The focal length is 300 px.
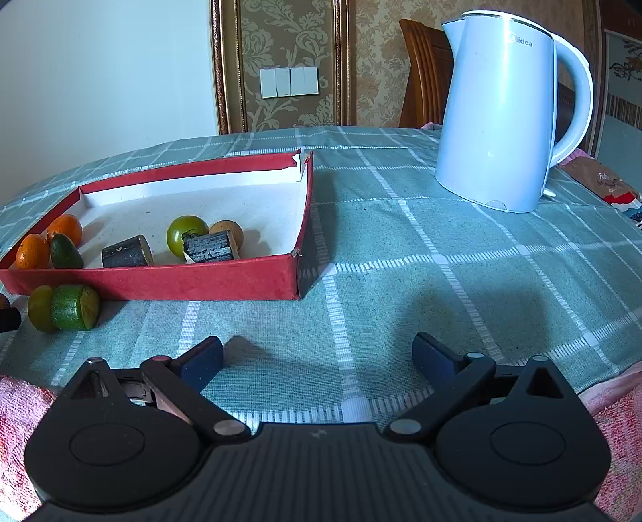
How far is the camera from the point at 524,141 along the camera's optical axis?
0.248 meters

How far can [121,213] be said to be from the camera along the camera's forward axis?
0.292m

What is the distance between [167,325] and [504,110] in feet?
1.187

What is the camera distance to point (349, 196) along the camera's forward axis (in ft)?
1.006

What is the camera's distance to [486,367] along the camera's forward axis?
0.259ft

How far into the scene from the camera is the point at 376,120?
0.976 meters

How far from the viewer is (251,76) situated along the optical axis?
2.308ft

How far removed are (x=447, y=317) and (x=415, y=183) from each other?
0.219 m

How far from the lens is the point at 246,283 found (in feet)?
0.569

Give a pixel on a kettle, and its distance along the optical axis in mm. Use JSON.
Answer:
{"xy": [505, 112], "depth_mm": 240}

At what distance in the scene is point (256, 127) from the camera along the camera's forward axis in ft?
2.614

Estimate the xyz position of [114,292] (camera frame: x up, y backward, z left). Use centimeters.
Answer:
(-1.8, -17.6, 14.4)

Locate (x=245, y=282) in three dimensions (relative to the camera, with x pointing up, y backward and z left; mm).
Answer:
(-9, -173, 43)

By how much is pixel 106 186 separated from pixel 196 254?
0.266 metres

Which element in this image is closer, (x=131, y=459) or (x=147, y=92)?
(x=131, y=459)

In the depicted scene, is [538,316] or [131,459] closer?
[131,459]

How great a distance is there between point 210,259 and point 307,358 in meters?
0.083

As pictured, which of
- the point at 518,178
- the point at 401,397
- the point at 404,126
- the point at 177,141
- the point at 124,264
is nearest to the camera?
the point at 401,397
